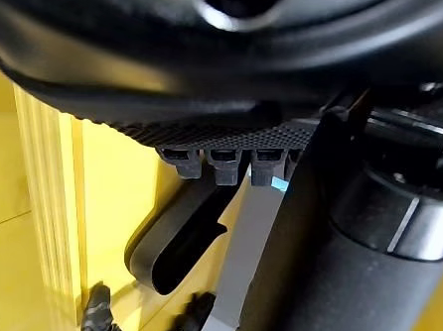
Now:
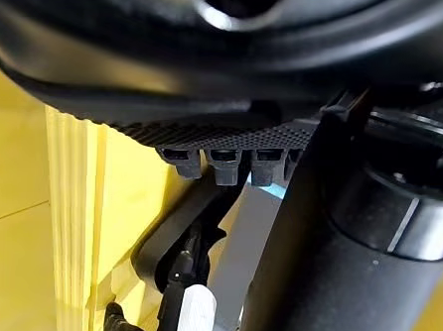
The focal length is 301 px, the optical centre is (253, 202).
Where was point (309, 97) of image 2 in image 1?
on the gripper
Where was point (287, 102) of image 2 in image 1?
on the gripper
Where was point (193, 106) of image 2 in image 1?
on the gripper
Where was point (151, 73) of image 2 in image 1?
on the gripper
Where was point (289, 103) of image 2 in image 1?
on the gripper
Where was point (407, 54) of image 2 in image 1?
on the gripper
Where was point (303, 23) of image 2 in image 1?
on the gripper
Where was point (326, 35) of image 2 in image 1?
on the gripper
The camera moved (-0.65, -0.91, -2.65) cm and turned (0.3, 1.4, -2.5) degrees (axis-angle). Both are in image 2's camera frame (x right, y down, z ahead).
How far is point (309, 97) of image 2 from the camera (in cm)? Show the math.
Same point in image 1: it moves with the camera, so can't triangulate
Depth by eye ≈ 5.5 cm
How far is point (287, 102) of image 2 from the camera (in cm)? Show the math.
Same point in image 1: it moves with the camera, so can't triangulate
Depth by eye ≈ 5.7 cm
